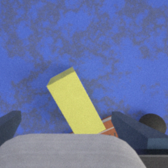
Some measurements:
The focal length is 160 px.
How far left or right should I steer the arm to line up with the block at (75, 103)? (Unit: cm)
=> Just about 1.1 cm to the right.
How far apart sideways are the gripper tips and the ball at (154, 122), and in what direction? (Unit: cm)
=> 13.7 cm to the right to line up with the ball at (154, 122).
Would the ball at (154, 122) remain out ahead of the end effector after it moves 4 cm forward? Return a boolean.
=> True
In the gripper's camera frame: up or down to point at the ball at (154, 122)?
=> Down, in its own frame.
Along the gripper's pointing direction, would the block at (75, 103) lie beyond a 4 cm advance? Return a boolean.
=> True
